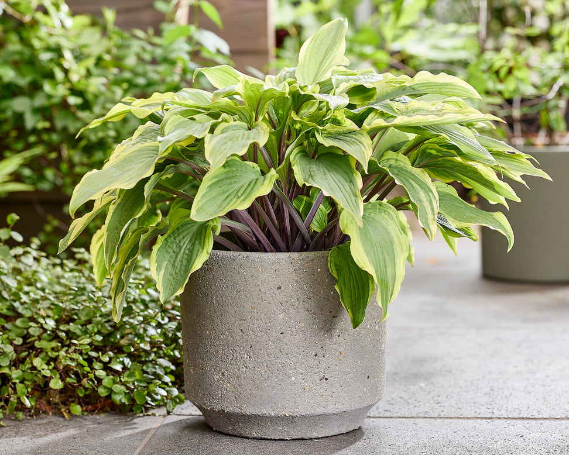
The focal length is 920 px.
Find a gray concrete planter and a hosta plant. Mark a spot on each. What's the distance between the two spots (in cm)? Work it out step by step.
Gray concrete planter: at (277, 348), depth ≈ 127.7 cm
Hosta plant: at (295, 173), depth ≈ 119.4 cm
Offset in the image plane ≈ 23.9 cm
Depth offset = 127.7 - 119.4 = 8.3 cm
Distance = √(offset in the image plane² + depth offset²) = √(23.9² + 8.3²) = 25.3 cm
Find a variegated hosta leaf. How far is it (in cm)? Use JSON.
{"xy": [429, 114], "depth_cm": 125.7}
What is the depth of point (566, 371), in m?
1.66
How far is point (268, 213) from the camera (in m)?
1.34
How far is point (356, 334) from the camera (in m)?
1.31
